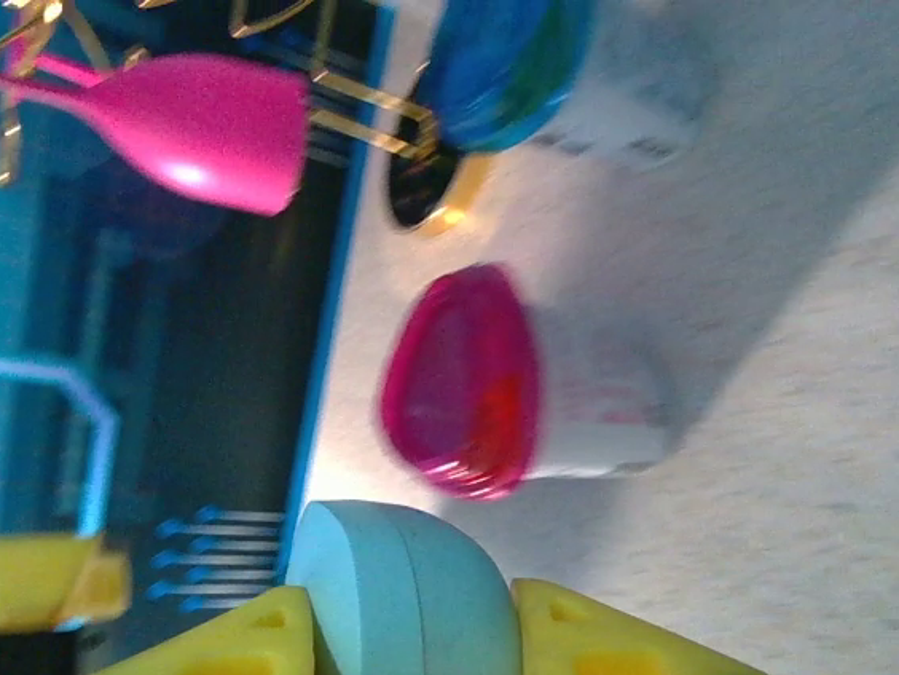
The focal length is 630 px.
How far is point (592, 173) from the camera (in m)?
0.351
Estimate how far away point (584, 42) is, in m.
0.228
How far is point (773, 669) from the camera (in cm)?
22.7
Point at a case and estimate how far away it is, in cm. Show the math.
Position in the image: (407, 639)
Edge pixels: (319, 633), (518, 633)
Span in pixels = 518 - 319 = 199 px
Physical span: about 2.4 cm
Depth = focal length * physical span / span in pixels = 630 * 2.4 / 199 = 7.6 cm
